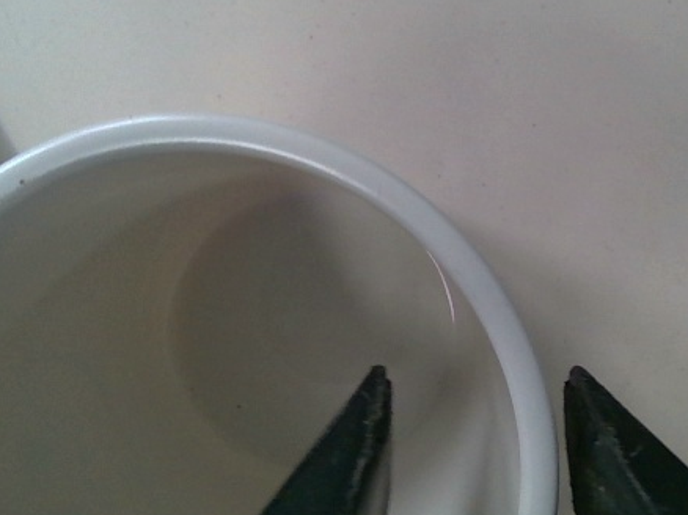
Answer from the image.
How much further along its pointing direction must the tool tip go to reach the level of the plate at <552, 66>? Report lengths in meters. 0.088 m in the pointing direction.
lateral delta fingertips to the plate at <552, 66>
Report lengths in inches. It's 1.0 in right.
